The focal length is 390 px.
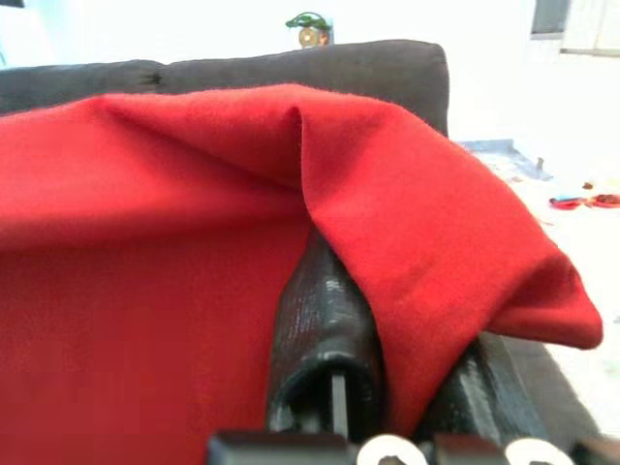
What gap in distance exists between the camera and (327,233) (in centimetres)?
6.4

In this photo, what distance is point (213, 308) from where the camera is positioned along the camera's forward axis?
95mm

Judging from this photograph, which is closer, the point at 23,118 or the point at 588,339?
the point at 588,339

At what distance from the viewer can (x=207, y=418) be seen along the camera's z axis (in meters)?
0.096

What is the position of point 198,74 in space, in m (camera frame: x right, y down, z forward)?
(-0.249, -0.343, 0.887)

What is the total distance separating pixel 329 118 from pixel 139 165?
0.045 m

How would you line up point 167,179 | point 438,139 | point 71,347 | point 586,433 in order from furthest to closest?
point 586,433
point 71,347
point 167,179
point 438,139

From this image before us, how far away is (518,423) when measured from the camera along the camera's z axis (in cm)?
6.2

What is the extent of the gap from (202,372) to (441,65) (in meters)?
0.902

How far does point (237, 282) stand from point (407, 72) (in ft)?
2.807

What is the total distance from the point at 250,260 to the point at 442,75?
2.911ft

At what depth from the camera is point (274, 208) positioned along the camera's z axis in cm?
8.6

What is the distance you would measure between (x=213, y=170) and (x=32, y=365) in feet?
0.252

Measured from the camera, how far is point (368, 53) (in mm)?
843

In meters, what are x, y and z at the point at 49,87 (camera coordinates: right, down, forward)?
(-0.603, -0.323, 0.918)

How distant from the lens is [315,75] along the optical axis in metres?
0.851

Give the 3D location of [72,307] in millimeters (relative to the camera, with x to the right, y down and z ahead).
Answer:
(-62, 21, 102)

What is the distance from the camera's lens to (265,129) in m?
0.070

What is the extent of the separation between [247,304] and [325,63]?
2.765ft

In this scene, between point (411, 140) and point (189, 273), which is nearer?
point (411, 140)

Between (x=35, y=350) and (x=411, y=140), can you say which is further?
(x=35, y=350)

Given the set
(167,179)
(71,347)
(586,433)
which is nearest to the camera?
(167,179)

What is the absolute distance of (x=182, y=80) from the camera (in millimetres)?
894
